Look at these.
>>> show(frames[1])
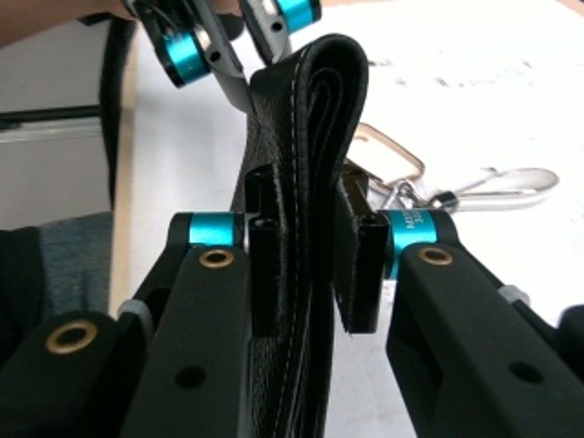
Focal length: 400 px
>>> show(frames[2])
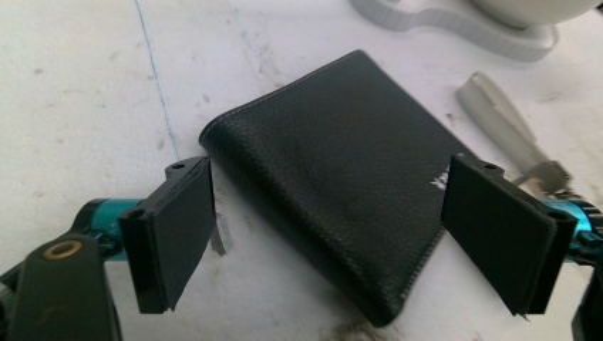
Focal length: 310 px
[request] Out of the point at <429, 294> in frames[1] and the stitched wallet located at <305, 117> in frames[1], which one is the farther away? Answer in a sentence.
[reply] Between the point at <429, 294> in frames[1] and the stitched wallet located at <305, 117> in frames[1], the more distant from the lens is the stitched wallet located at <305, 117> in frames[1].
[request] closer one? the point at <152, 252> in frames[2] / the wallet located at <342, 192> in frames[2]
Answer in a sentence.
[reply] Of the point at <152, 252> in frames[2] and the wallet located at <342, 192> in frames[2], the one in front from the camera's view is the point at <152, 252> in frames[2].
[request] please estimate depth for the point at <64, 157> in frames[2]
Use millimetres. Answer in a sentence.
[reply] The point at <64, 157> in frames[2] appears at a camera distance of 114 millimeters.
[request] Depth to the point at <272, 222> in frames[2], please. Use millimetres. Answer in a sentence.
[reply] The distance between the lens and the point at <272, 222> in frames[2] is 123 millimeters.
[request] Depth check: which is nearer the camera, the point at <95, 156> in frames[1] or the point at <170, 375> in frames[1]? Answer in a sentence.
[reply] Of the point at <95, 156> in frames[1] and the point at <170, 375> in frames[1], the lower depth value goes to the point at <170, 375> in frames[1].
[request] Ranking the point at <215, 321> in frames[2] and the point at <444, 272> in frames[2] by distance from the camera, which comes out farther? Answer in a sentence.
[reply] Between the point at <215, 321> in frames[2] and the point at <444, 272> in frames[2], the more distant from the lens is the point at <444, 272> in frames[2].
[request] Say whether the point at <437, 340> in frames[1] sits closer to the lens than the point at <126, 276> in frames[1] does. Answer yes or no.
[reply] yes
